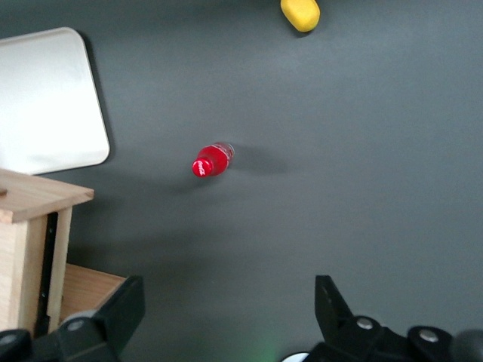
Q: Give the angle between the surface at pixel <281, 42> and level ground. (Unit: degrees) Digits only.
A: 0
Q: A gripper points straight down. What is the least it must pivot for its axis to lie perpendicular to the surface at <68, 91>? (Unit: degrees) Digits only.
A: 0
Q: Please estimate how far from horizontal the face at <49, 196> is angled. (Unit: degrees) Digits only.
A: 88
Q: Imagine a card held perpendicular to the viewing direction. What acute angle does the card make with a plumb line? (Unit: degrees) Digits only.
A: 78
